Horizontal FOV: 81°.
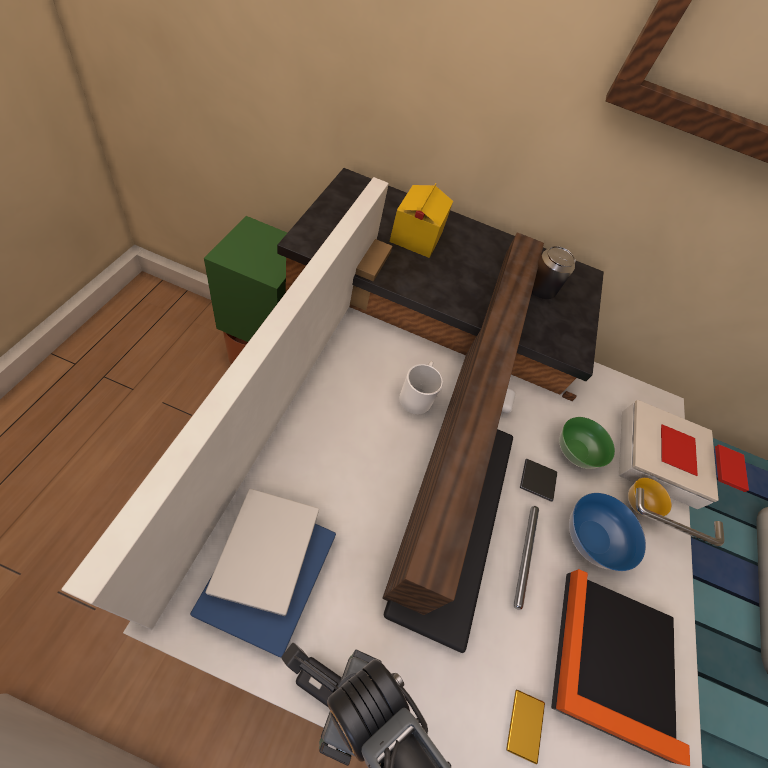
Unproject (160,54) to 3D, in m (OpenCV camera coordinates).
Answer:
(-0.670, -0.987, 1.344)

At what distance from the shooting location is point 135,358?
186.5 cm

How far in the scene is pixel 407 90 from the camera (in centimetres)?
118.1

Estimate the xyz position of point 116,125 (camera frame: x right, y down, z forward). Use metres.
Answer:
(-0.954, -0.921, 1.600)

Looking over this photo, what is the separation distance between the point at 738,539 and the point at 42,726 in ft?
6.258

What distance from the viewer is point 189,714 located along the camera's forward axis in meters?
1.275

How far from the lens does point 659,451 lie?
41.86 inches

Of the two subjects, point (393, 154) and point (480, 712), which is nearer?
point (480, 712)

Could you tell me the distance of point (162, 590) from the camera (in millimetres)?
709

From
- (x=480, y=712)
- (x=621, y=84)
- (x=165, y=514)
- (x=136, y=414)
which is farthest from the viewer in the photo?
(x=136, y=414)

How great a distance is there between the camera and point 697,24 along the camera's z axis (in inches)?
35.51

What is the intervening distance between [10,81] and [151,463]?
49.06 inches

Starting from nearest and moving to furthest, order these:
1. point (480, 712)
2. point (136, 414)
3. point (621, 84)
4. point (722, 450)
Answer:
point (480, 712) < point (621, 84) < point (722, 450) < point (136, 414)

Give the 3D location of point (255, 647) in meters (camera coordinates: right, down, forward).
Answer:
(-0.216, 0.442, 0.753)

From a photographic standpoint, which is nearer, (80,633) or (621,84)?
(621,84)

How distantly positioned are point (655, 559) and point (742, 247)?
2.774 feet

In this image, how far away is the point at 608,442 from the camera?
107.2 cm

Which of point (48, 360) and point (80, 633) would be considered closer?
point (80, 633)

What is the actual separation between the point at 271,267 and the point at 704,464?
132.7 cm

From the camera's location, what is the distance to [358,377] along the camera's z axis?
3.594ft

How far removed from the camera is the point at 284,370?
86.4 cm

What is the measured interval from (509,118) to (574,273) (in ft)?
1.476

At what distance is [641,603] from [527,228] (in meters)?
1.017
